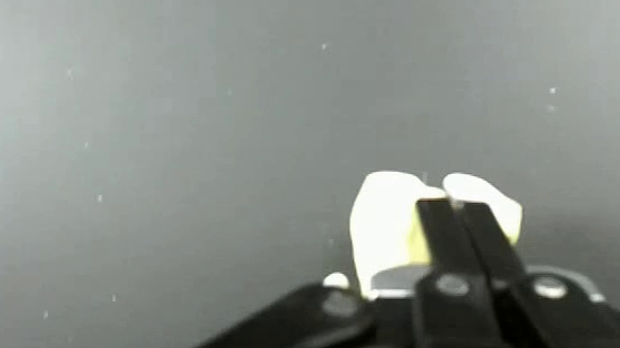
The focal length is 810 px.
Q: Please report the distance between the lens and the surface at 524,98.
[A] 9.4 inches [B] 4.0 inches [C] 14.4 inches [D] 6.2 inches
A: [A] 9.4 inches
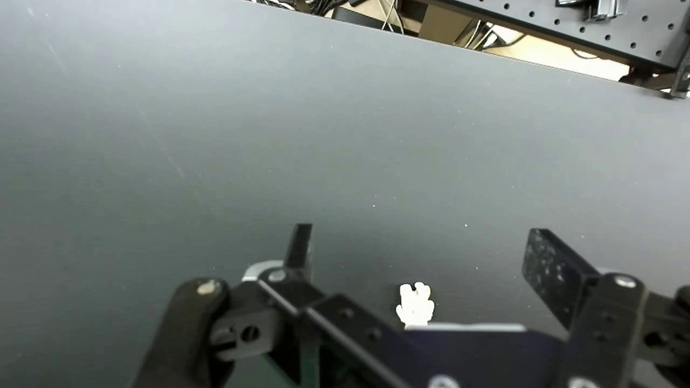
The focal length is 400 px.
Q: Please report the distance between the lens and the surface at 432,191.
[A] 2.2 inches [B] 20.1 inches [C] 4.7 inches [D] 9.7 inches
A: [B] 20.1 inches
